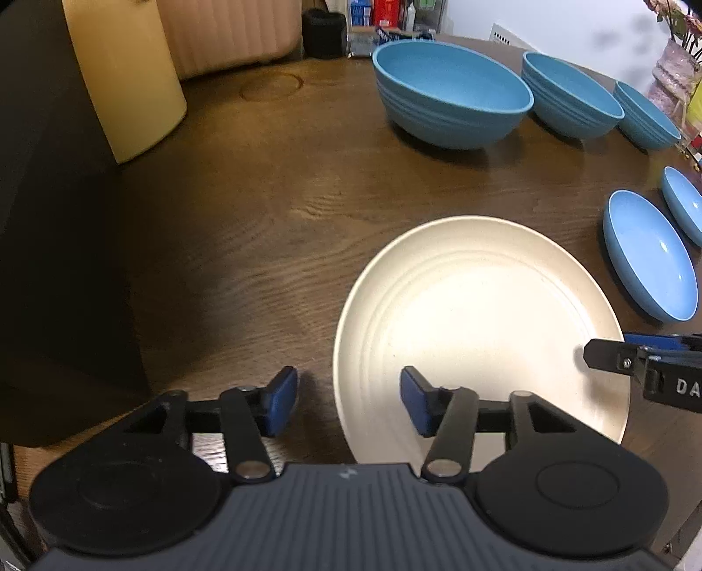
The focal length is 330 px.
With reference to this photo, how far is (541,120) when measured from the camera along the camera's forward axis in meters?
0.34

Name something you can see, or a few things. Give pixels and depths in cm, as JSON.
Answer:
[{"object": "table", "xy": [263, 211], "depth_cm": 24.4}, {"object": "cream plate", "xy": [478, 316], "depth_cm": 20.0}]

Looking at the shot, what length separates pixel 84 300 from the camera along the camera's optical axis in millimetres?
135

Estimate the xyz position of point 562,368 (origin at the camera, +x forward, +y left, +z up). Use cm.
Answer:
(18.5, -14.4, -5.1)

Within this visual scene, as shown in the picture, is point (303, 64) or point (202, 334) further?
point (303, 64)

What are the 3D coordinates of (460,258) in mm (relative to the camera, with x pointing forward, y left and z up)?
(217, -75, 24)

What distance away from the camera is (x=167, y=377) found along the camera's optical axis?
183 millimetres

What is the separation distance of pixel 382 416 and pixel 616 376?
18.8 centimetres

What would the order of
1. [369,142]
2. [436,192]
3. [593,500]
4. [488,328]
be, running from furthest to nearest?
[369,142] > [436,192] > [488,328] > [593,500]

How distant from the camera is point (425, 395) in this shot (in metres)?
0.11

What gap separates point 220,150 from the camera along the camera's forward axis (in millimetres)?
279

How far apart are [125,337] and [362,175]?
221mm

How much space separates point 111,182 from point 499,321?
0.34 metres

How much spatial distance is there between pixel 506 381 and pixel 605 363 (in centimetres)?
6.7

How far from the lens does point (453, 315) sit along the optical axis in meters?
0.20

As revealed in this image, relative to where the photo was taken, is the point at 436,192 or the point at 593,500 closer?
the point at 593,500

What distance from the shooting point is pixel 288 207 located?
246 mm

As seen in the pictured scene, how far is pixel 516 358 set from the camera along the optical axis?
0.19m
